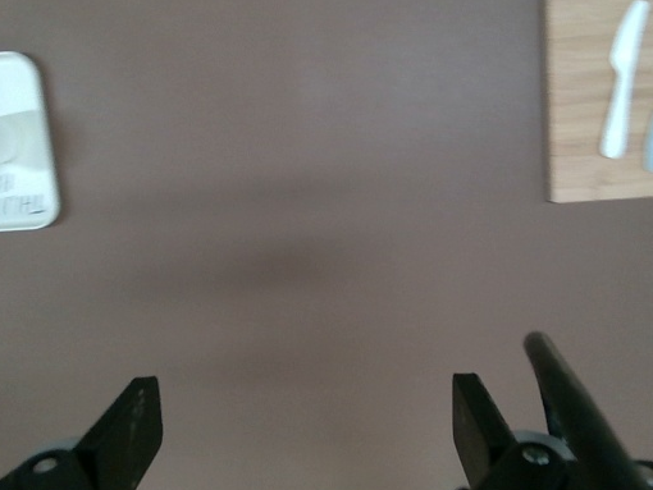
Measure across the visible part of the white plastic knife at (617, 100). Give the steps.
Actual span ~ 17.1 cm
Edge pixels: (608, 156), (635, 0)
Span in the image = sqrt((635 - 608)**2 + (156 - 0)**2) = 158 px
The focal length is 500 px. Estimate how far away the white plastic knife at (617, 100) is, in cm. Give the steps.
Distance from the camera = focal length * actual span / span in the image = 500 * 17.1 / 158 = 54.1 cm
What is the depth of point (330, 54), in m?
0.58
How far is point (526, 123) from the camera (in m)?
0.57
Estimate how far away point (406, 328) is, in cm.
62.6
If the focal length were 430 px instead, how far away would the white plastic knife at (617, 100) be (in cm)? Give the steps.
Distance from the camera = focal length * actual span / span in the image = 430 * 17.1 / 158 = 46.5 cm
